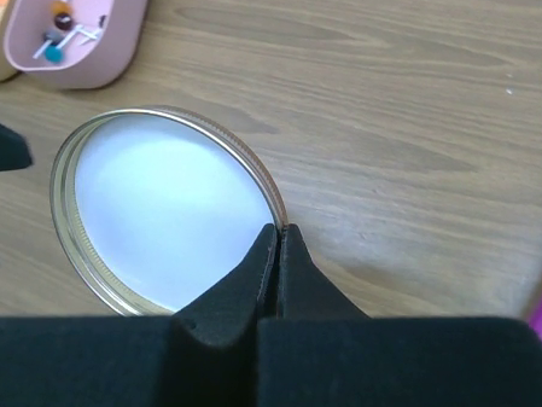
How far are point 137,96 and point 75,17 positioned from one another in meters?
0.11

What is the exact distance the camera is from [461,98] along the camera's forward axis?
29.0cm

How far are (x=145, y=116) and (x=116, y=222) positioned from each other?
44mm

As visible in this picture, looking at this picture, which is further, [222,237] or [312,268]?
[222,237]

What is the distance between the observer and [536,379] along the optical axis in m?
0.03

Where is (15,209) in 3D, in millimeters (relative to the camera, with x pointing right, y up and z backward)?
(-209, -4, -400)

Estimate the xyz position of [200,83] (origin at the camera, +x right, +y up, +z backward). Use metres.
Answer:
(-0.054, 0.092, -0.364)

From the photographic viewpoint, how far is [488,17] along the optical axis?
0.970 ft

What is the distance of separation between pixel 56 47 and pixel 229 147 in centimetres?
34.5

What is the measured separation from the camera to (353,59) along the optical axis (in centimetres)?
32.3

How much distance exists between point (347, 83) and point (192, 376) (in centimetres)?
29.9

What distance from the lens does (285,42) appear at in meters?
0.35

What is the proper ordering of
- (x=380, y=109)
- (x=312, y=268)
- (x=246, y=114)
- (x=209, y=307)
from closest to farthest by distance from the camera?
(x=209, y=307)
(x=312, y=268)
(x=380, y=109)
(x=246, y=114)

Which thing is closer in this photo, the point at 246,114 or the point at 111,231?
the point at 111,231

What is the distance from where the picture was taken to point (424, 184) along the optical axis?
28.6 centimetres

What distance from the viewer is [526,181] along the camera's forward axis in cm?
26.6

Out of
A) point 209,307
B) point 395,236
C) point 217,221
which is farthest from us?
point 395,236

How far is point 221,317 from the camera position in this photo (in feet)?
0.27

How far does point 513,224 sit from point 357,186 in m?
0.09

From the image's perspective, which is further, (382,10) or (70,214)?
(382,10)

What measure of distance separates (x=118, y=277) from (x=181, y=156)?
0.06 metres

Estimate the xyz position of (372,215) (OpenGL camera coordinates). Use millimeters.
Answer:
(63, -7, -294)

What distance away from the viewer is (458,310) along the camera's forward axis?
0.26 metres
